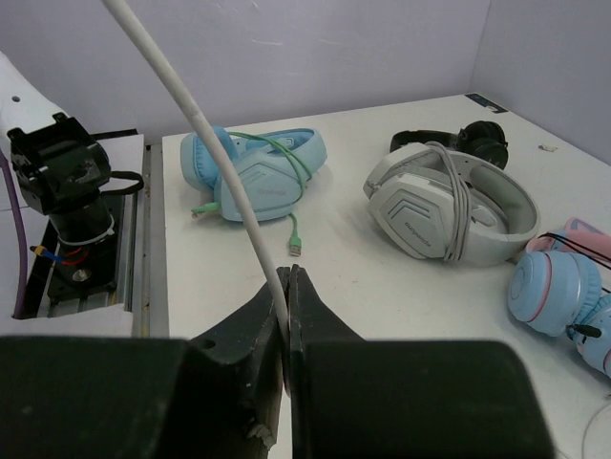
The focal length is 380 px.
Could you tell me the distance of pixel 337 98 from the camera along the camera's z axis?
793mm

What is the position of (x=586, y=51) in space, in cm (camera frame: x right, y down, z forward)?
(45.9, -30.1, 60.6)

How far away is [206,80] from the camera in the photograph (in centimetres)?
69.4

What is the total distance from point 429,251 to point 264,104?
0.491 metres

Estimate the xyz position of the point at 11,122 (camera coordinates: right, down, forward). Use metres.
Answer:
(-0.287, -0.110, 0.361)

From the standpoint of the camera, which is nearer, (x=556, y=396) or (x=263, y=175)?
(x=556, y=396)

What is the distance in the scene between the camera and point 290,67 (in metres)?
0.724

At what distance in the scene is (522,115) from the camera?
0.748 m

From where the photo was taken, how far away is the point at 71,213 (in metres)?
0.423

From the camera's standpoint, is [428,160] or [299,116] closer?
[428,160]

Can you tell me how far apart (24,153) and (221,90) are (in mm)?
421

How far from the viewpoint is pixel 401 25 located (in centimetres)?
73.7

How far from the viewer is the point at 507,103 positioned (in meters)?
0.778

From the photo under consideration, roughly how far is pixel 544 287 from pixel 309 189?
33.1 centimetres

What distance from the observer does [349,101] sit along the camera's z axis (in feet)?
2.645

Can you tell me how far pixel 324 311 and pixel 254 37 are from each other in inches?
27.33

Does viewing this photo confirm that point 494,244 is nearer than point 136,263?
Yes
